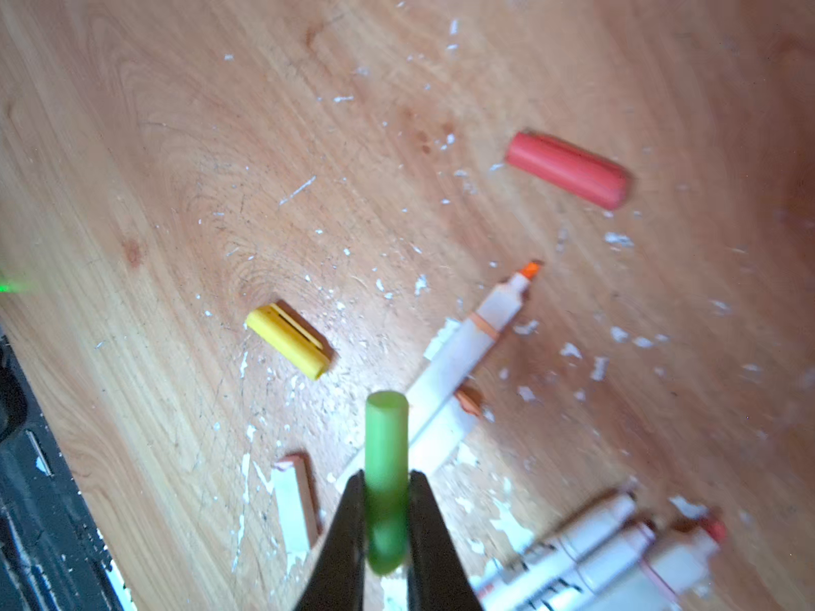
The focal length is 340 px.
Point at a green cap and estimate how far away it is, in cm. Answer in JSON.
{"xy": [386, 433], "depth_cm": 8.3}
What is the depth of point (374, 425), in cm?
8.4
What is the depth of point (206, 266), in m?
0.18
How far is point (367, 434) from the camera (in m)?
0.09
